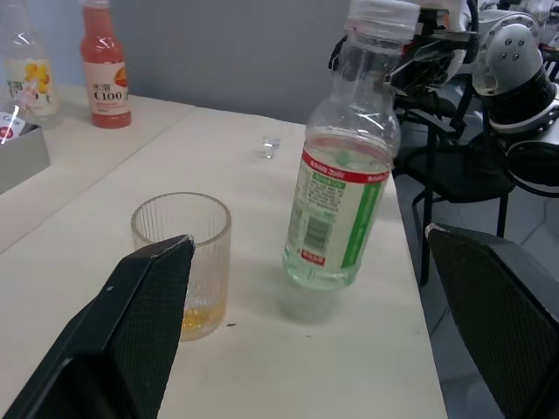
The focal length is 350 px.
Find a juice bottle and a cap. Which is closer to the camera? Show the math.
Juice bottle: at (101, 48), depth ≈ 52.5 cm
Cap: at (385, 19), depth ≈ 19.4 cm
Comparison: 19.4 < 52.5
Closer to the camera: cap
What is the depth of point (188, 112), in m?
0.680
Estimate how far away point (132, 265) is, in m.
0.074
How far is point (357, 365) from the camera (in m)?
0.261
